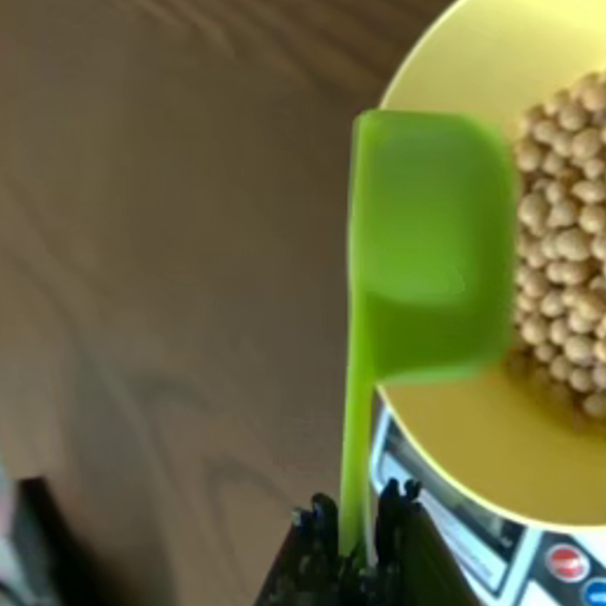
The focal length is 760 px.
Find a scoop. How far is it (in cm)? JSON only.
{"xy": [433, 170], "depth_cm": 10.9}
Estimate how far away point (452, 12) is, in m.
0.172
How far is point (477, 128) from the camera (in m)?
0.113
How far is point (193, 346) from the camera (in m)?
0.434
